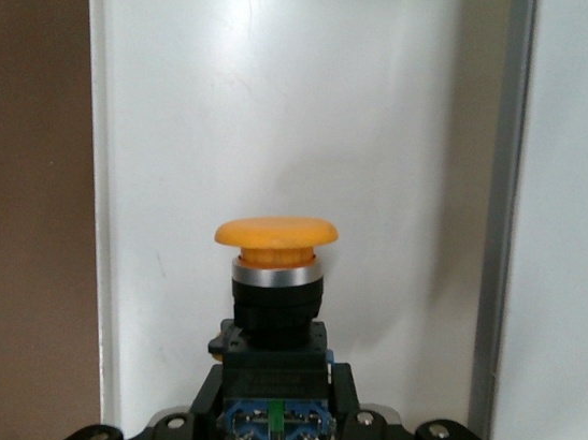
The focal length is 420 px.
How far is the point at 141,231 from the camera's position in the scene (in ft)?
0.594

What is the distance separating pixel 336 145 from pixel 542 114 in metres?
0.085

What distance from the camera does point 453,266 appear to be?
0.183 meters

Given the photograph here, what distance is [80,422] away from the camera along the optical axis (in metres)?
0.425

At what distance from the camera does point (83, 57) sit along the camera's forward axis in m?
0.377

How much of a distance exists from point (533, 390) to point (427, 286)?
0.071 metres

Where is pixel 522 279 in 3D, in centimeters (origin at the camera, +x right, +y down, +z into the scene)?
(6.3, 1.6, 11.1)

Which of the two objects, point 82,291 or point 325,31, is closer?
point 325,31

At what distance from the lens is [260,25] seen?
17.1 cm

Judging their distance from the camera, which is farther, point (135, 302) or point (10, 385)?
point (10, 385)

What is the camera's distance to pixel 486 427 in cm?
11.9

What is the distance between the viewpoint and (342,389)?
13.4cm

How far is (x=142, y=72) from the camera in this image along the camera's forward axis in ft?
0.566

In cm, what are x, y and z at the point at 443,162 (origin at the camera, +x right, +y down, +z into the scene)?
(6.4, -2.5, 17.7)

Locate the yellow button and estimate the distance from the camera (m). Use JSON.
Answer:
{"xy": [275, 286], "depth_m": 0.124}

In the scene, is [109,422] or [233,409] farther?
[109,422]

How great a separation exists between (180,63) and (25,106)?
0.288 m

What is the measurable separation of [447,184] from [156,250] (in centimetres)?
12.9
